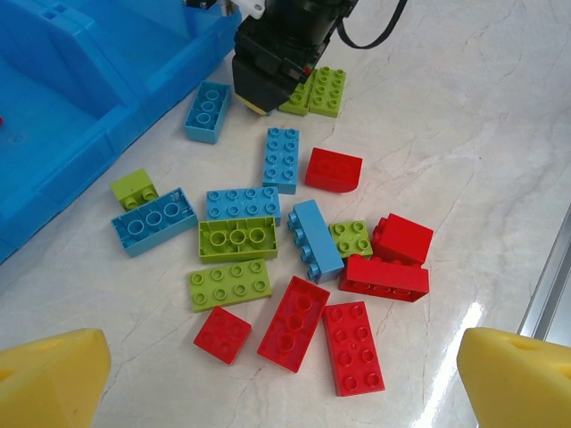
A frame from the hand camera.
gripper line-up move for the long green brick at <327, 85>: 0.053 m right / 0.032 m up
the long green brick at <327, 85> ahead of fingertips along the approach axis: 0.347 m
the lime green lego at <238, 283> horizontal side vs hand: left
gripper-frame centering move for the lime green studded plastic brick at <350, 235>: 0.058 m right / 0.073 m down
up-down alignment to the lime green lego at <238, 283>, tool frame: 0.101 m down
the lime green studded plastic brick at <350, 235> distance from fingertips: 0.211 m
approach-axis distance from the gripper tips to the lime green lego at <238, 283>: 0.162 m
